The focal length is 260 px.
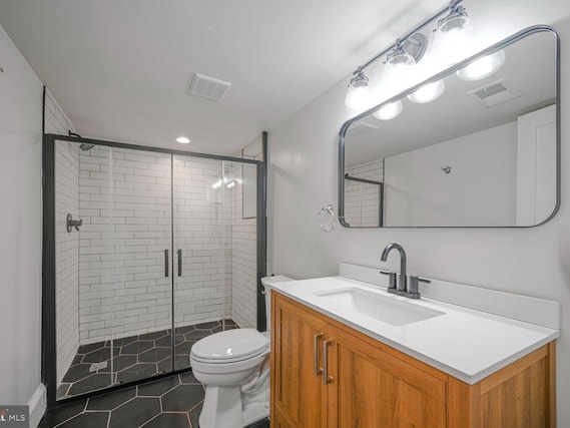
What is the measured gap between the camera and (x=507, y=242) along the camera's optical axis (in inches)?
40.1

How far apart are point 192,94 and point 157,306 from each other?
6.73 ft

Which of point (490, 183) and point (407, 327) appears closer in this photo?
point (407, 327)

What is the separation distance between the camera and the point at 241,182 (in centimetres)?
292

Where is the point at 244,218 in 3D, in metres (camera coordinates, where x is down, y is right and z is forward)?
(0.04, -0.45, 2.90)

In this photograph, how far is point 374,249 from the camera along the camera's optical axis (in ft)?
5.10

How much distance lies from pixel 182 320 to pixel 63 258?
116 cm

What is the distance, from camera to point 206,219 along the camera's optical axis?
2.64 metres

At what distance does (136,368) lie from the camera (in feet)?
7.31

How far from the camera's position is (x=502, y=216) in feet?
3.37

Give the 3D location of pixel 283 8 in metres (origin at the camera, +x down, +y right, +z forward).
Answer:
(-0.96, -0.01, 1.23)

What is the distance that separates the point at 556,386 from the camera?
89 cm

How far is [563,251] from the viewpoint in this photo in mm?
884

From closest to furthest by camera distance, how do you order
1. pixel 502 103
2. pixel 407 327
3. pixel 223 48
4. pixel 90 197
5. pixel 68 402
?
pixel 407 327 < pixel 502 103 < pixel 223 48 < pixel 68 402 < pixel 90 197

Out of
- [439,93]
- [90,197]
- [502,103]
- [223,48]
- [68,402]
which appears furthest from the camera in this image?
[90,197]

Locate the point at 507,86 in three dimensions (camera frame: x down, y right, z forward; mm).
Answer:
(-496, 866, 1037)

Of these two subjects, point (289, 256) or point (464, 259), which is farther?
point (289, 256)

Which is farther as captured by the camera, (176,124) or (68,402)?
(176,124)

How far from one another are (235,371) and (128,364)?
127cm

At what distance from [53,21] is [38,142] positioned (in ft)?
2.87

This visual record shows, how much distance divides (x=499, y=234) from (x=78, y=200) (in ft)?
9.81

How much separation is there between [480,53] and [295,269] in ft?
5.98

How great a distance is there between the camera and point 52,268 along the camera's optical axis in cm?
182
